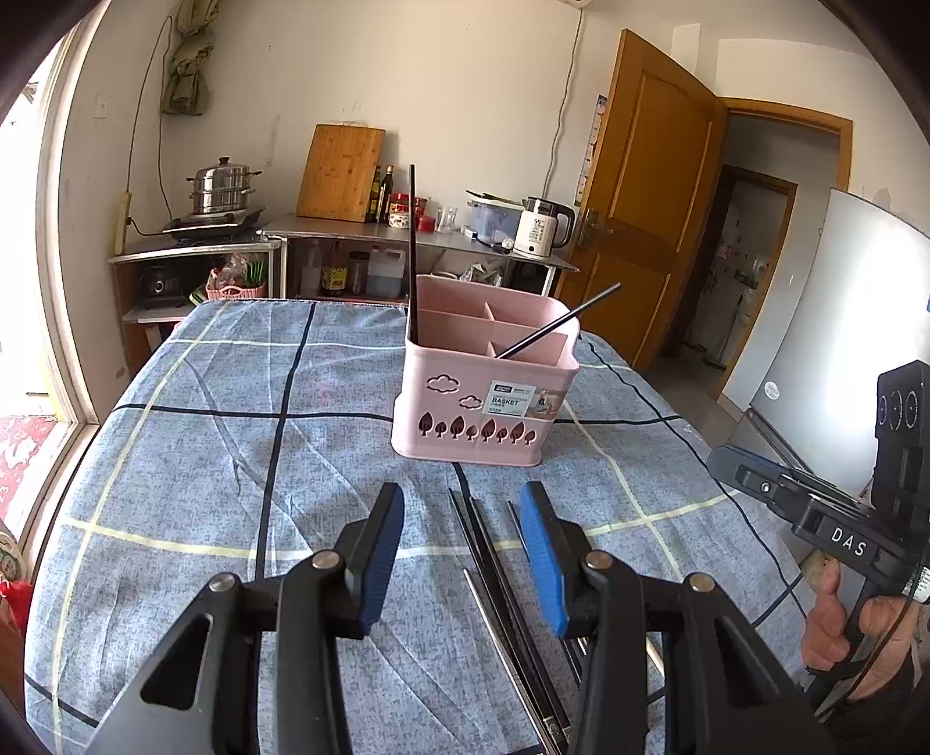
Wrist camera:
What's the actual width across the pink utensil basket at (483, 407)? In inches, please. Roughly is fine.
roughly 5 in

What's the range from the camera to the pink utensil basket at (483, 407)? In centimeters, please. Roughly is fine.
I'd estimate 30 cm.

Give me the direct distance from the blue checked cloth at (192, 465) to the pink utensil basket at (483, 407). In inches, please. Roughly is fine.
Straight line: 10 in.

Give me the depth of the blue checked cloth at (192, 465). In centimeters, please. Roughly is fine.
About 24 cm.

